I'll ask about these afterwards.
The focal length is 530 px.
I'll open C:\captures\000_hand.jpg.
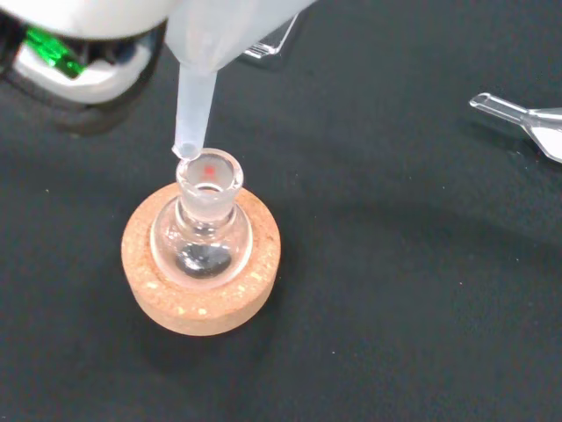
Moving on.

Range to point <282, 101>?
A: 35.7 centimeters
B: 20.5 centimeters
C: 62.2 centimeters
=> A
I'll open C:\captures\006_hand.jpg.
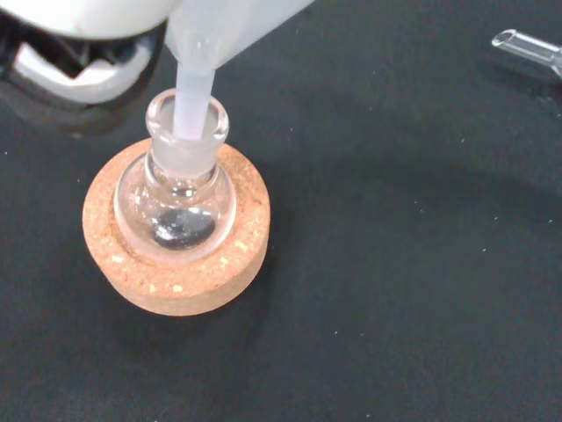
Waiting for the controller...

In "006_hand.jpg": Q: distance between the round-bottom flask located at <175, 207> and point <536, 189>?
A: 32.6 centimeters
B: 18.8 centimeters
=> B
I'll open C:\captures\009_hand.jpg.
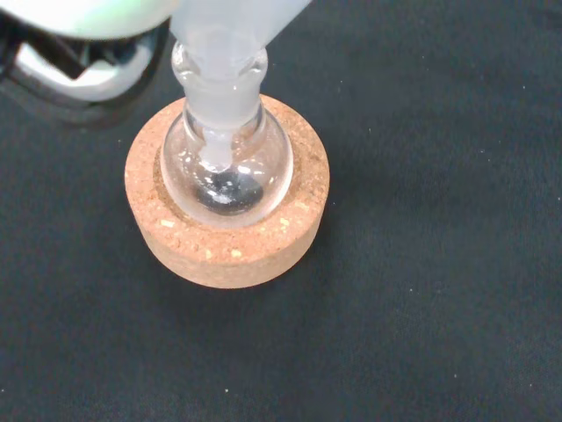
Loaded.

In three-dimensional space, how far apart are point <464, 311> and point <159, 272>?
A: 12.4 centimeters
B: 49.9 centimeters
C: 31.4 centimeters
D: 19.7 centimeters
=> A
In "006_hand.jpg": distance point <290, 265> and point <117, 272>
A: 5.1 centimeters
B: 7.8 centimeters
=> B
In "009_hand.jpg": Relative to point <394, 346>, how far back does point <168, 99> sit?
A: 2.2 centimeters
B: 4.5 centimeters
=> B
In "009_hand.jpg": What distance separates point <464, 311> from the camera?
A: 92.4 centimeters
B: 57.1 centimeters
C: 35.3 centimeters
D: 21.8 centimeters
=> D
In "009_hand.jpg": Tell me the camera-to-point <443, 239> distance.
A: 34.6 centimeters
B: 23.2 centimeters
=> B
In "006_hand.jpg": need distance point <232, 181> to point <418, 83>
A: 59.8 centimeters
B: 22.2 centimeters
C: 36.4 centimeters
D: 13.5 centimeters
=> D
